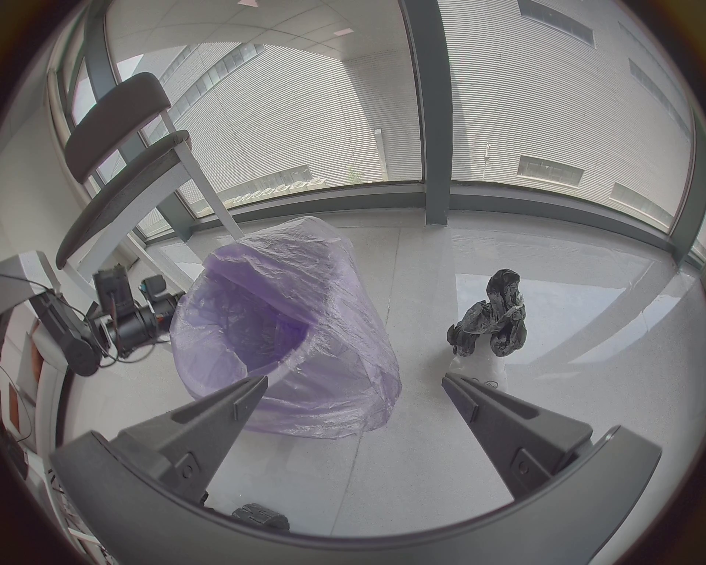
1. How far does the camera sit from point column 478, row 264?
41.8 centimetres
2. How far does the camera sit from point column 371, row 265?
50.2 centimetres
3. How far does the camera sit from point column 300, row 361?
13.7 centimetres
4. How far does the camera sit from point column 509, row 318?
18.6 centimetres
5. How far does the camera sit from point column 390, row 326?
38.6 centimetres
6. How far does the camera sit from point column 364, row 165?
61.1 centimetres
